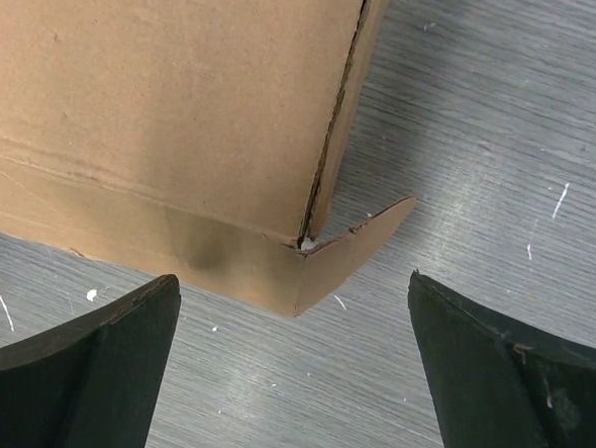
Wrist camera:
How far does the point at [377, 412] lie from the point of view of this shot in m? Round it.
0.23
Determine the distance from the point at [266, 266] to the point at [35, 196]. I need it in m. Round it.
0.09
Can you tell how far the point at [537, 361] is from the camera in m? Round it.
0.07
